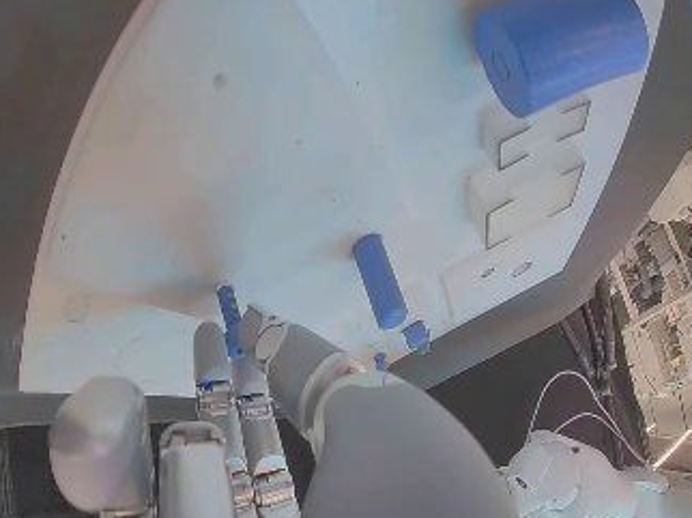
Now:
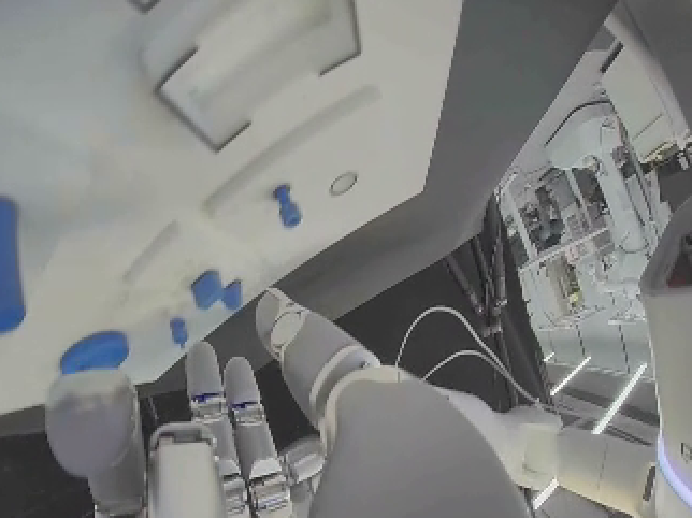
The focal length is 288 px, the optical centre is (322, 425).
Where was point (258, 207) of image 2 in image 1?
[468, 280]
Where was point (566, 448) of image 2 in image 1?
[669, 506]
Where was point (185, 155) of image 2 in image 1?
[452, 240]
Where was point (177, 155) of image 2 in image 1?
[448, 239]
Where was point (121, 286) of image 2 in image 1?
[363, 318]
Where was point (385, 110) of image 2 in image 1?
[559, 223]
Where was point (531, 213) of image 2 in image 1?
[631, 270]
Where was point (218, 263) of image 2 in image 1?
[426, 316]
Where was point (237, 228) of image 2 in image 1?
[449, 292]
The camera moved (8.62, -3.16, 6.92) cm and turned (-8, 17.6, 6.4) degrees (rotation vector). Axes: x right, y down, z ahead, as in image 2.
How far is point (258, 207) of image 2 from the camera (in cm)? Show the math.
Match in image 1: (468, 280)
Lens distortion: too large to triangulate
Depth ~ 16.4 cm
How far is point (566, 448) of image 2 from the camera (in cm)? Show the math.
Match in image 1: (669, 506)
Lens distortion: too large to triangulate
Depth ~ 38.4 cm
